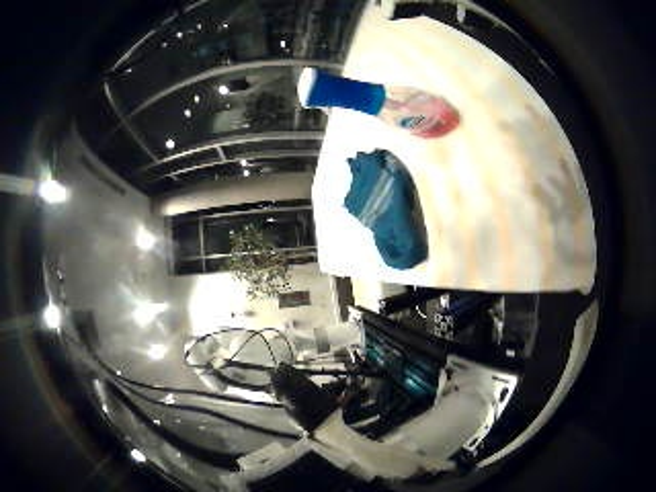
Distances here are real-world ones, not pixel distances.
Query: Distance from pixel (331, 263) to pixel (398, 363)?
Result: Approx. 96.2 cm
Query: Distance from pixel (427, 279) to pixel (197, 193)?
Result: Approx. 355.3 cm
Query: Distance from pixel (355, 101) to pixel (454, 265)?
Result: Approx. 31.1 cm
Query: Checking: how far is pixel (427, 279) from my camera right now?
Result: Approx. 30.6 cm
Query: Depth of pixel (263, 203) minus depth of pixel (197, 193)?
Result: Approx. 133.8 cm
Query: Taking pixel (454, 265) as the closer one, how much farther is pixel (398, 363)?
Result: Approx. 5.8 cm
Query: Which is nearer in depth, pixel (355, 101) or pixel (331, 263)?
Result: Pixel (355, 101)
